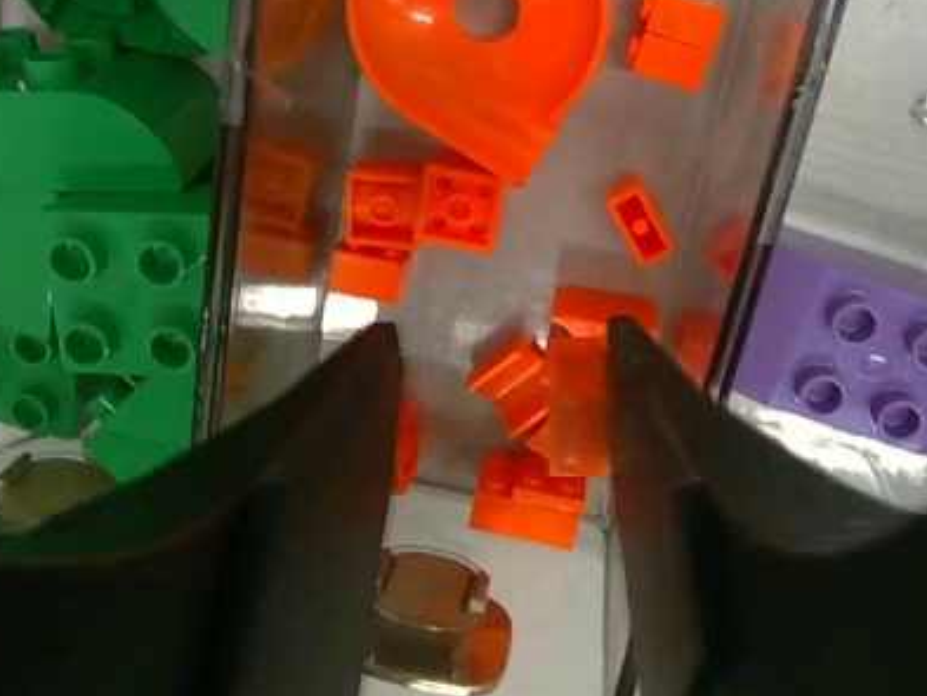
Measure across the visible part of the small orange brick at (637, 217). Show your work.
Real size ≈ 1.8 cm
Endpoints: (620, 182), (659, 260)
Size in the image = √((659 - 620)² + (260 - 182)²) = 87 px
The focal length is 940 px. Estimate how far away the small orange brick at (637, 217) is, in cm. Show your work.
Distance = focal length · real size / size in the image = 940 · 1.8 / 87 = 19.4 cm
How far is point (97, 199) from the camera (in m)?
0.17
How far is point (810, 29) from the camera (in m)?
0.13
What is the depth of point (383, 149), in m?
0.20
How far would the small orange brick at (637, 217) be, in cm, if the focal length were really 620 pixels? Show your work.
Distance = focal length · real size / size in the image = 620 · 1.8 / 87 = 12.8 cm
